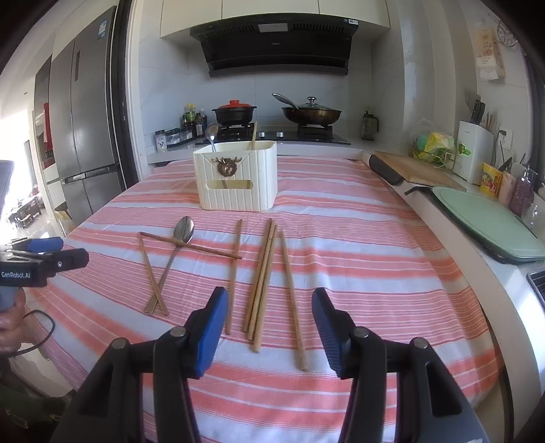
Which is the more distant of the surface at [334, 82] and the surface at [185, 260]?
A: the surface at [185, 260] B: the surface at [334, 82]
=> B: the surface at [334, 82]
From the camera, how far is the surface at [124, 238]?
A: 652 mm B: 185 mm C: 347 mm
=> C: 347 mm
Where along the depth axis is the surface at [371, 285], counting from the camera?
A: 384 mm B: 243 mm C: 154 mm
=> B: 243 mm
